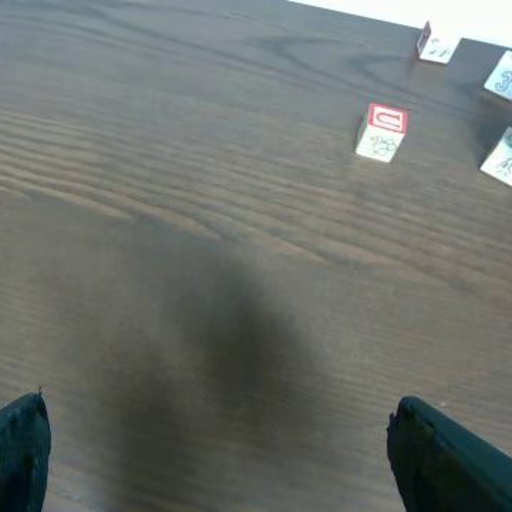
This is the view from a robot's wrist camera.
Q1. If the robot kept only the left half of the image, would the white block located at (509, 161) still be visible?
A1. No.

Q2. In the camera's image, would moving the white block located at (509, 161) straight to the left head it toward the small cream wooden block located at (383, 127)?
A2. Yes.

